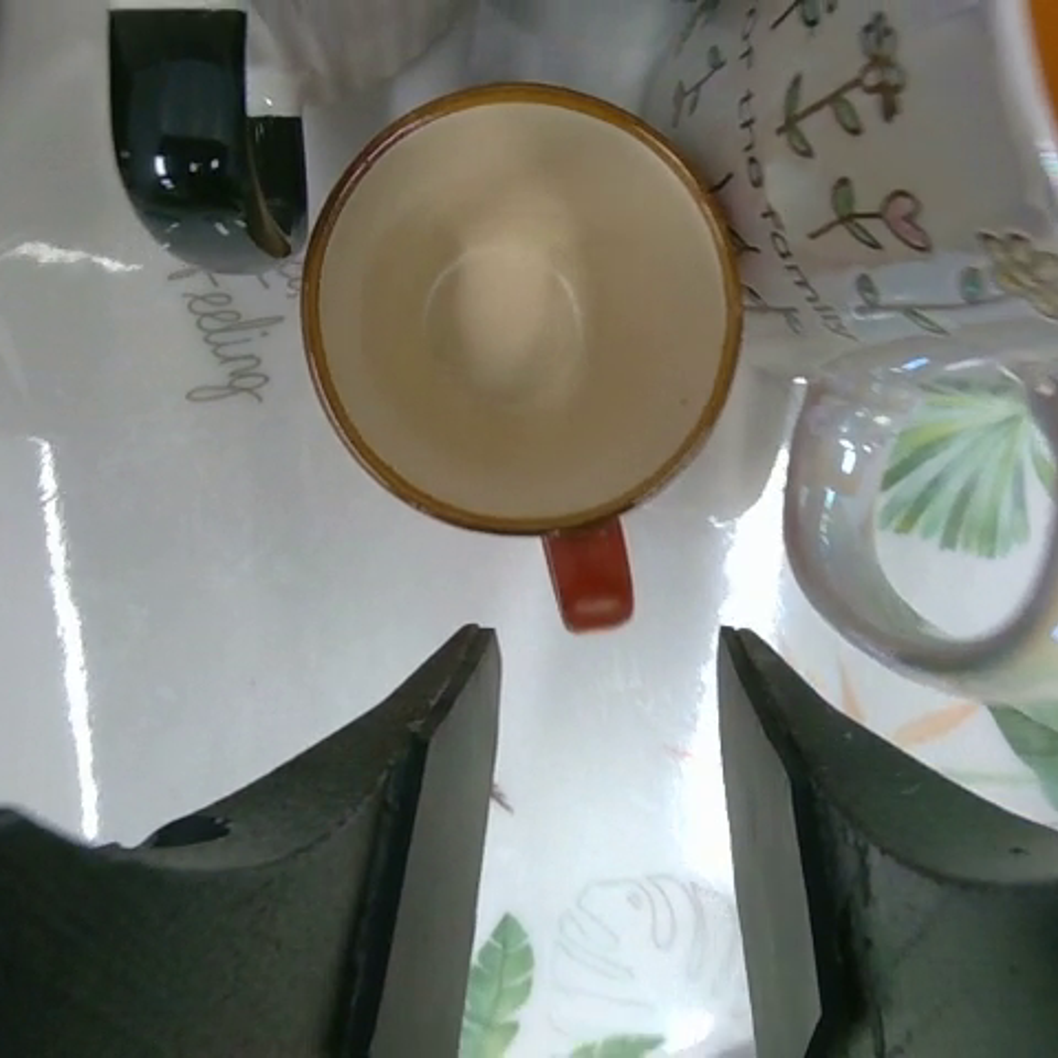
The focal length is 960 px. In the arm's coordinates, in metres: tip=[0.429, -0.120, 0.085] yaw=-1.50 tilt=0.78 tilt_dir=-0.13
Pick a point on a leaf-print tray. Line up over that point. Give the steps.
Leaf-print tray: at (49, 583)
Going straight down, the gripper lands at: (595, 640)
Error right in the picture ≈ -0.100 m
Error up in the picture ≈ 0.004 m
Picture right, in the arm's axes = (cos(yaw), sin(yaw)) = (cos(-1.50), sin(-1.50)) = (0.071, -0.997)
Picture up, in the arm's axes = (-sin(yaw), cos(yaw)) = (0.997, 0.071)
Move = error right × picture right + error up × picture up = -0.100 × (0.071, -0.997) + 0.004 × (0.997, 0.071) = (-0.003, 0.100) m
Target = tip + move = (0.429, -0.120) + (-0.003, 0.100) = (0.426, -0.020) m
Distance to move = √((-0.003)² + 0.100²) = 0.100 m
Lined up before the move (within 0.02 m)? 0.100 ≥ 0.02, so no
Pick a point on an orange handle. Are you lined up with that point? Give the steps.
Orange handle: at (587, 556)
Going straight down, the gripper lands at: (595, 640)
Error right in the picture ≈ -0.002 m
Error up in the picture ≈ 0.014 m
Picture right, in the arm's axes = (cos(yaw), sin(yaw)) = (cos(-1.50), sin(-1.50)) = (0.071, -0.997)
Picture up, in the arm's axes = (-sin(yaw), cos(yaw)) = (0.997, 0.071)
Move = error right × picture right + error up × picture up = -0.002 × (0.071, -0.997) + 0.014 × (0.997, 0.071) = (0.014, 0.003) m
Target = tip + move = (0.429, -0.120) + (0.014, 0.003) = (0.443, -0.117) m
Distance to move = √(0.014² + 0.003²) = 0.014 m
Lined up (within 0.02 m)? 0.014 < 0.02, so yes
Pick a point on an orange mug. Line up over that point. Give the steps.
Orange mug: at (523, 285)
Going straight down, the gripper lands at: (595, 640)
Error right in the picture ≈ -0.008 m
Error up in the picture ≈ 0.063 m
Picture right, in the arm's axes = (cos(yaw), sin(yaw)) = (cos(-1.50), sin(-1.50)) = (0.071, -0.997)
Picture up, in the arm's axes = (-sin(yaw), cos(yaw)) = (0.997, 0.071)
Move = error right × picture right + error up × picture up = -0.008 × (0.071, -0.997) + 0.063 × (0.997, 0.071) = (0.062, 0.012) m
Target = tip + move = (0.429, -0.120) + (0.062, 0.012) = (0.491, -0.108) m
Distance to move = √(0.062² + 0.012²) = 0.063 m
Lined up before the move (within 0.02 m)? 0.063 ≥ 0.02, so no
